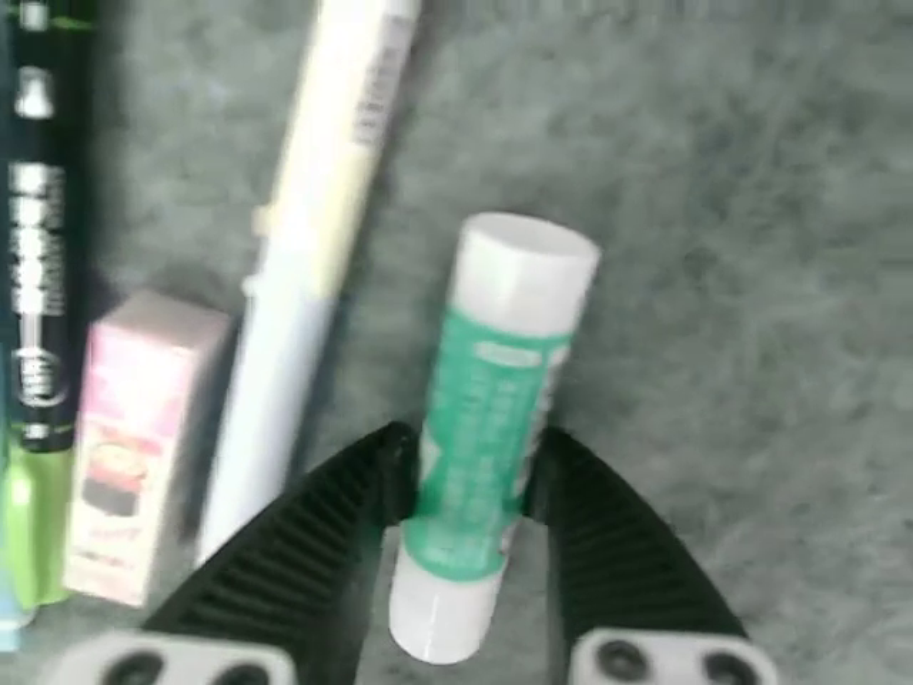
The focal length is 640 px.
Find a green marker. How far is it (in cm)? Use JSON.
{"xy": [43, 256], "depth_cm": 10.1}
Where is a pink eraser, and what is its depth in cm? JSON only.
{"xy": [134, 428], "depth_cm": 10.6}
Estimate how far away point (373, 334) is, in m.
0.11
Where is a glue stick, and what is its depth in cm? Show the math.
Pixel: (500, 371)
Opposite edges: (424, 422), (534, 456)
Apparent size = sqrt((534 - 424)^2 + (456 - 422)^2) = 115 px
Physical size ≈ 1.9 cm
Distance = focal length * physical size / apparent size = 640 * 1.9 / 115 = 10.6 cm
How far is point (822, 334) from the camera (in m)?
0.11
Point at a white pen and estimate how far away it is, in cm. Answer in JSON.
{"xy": [335, 184], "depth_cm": 9.0}
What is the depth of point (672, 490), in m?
0.12
